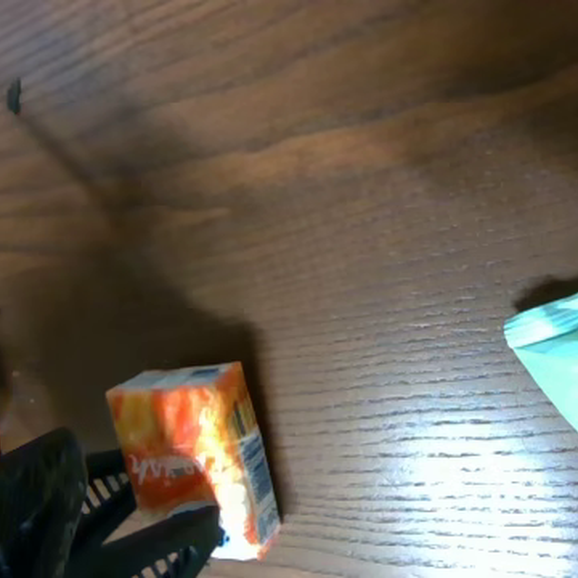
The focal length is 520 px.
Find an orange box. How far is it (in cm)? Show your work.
Location: (183, 423)
Edge pixels: (132, 484), (262, 448)
Apparent size = √((262 − 132)² + (484 − 448)²) = 135 px
Real size ≈ 5.4 cm
Distance from the camera = focal length × real size / apparent size = 520 × 5.4 / 135 = 20.8 cm
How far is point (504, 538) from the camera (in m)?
0.182
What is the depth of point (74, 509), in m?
0.092
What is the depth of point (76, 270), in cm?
25.3
